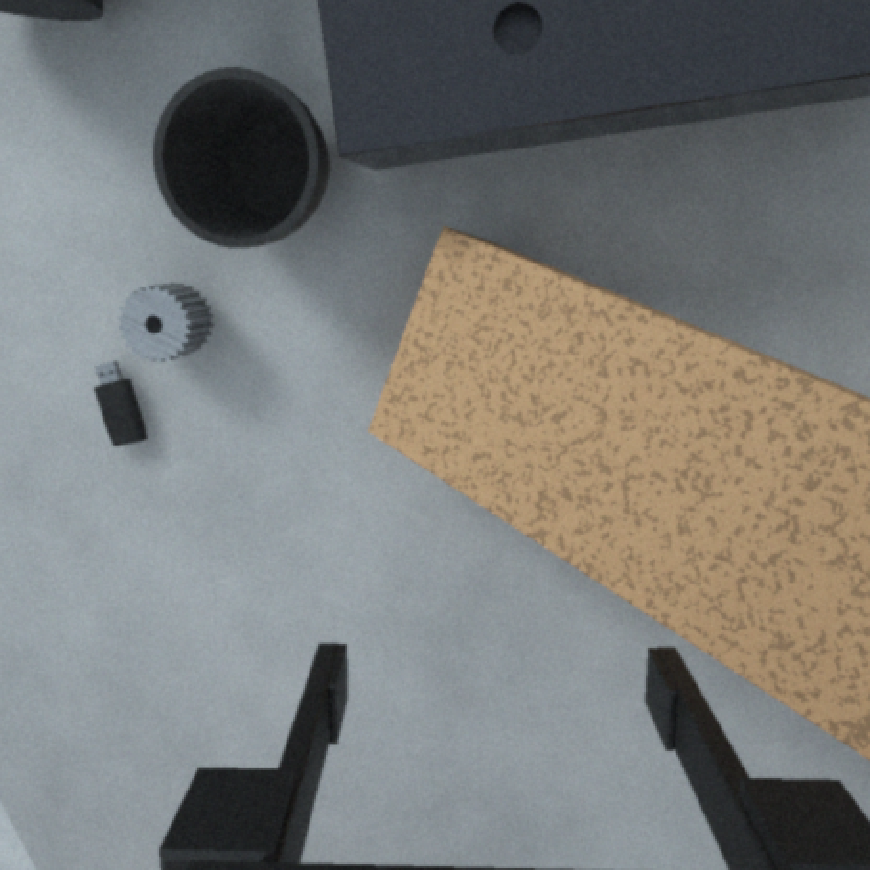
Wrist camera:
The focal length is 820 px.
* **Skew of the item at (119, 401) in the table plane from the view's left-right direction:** 77 deg
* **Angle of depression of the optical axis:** 74 deg
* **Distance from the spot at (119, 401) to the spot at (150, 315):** 1.5 inches
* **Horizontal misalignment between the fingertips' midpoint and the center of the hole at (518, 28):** 5.4 inches
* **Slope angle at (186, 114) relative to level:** 86 deg
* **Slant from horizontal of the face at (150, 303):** 0 deg
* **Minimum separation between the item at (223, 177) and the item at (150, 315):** 1.0 inches
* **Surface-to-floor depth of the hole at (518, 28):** 0.3 inches
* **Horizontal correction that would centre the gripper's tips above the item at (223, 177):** 5.3 inches
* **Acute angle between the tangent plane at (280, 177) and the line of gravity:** 90 deg
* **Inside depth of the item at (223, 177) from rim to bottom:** 1.3 inches
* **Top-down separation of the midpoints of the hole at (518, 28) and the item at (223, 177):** 3.3 inches
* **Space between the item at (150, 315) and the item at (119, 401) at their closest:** 0.6 inches
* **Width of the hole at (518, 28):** 0.5 inches
